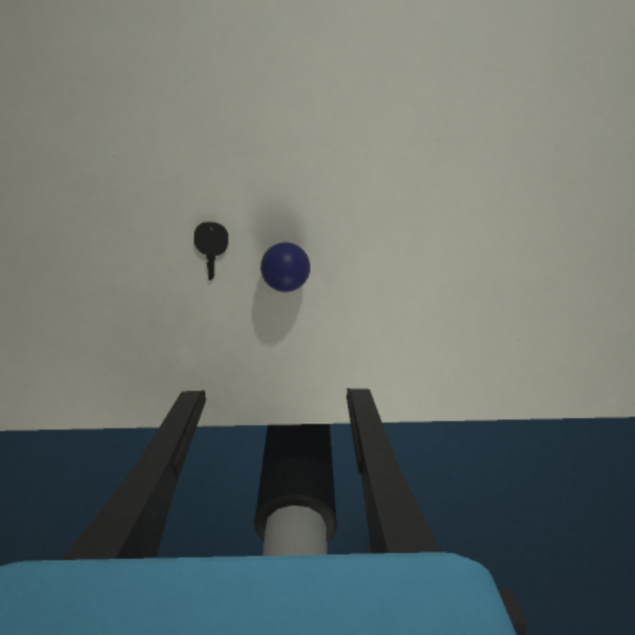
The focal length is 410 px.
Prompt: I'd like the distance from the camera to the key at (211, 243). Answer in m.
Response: 0.329 metres

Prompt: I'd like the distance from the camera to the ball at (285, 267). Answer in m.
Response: 0.302 metres

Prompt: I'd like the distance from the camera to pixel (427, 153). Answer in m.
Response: 0.304 metres

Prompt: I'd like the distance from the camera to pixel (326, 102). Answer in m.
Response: 0.287 metres

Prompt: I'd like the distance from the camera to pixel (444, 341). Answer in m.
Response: 0.378 metres

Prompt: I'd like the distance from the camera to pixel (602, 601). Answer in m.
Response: 1.630 metres

